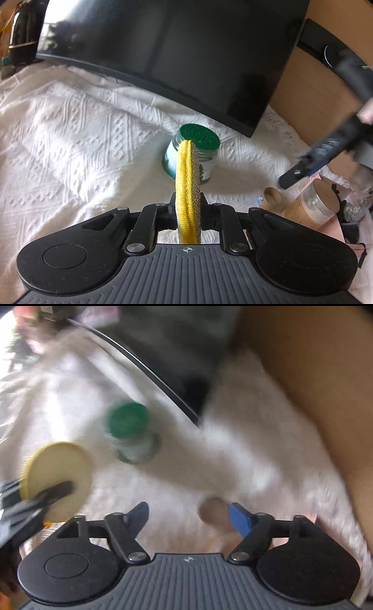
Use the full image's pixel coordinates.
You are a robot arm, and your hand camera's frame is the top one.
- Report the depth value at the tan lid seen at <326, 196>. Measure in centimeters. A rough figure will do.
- 20 cm
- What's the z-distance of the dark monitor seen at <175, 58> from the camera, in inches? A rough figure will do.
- 11 in
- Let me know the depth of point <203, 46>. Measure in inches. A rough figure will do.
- 10 in
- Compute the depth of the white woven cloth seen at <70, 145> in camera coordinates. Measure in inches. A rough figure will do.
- 9 in
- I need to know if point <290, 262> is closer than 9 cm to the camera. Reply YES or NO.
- YES
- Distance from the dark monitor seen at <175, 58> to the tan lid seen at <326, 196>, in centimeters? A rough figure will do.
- 35 cm
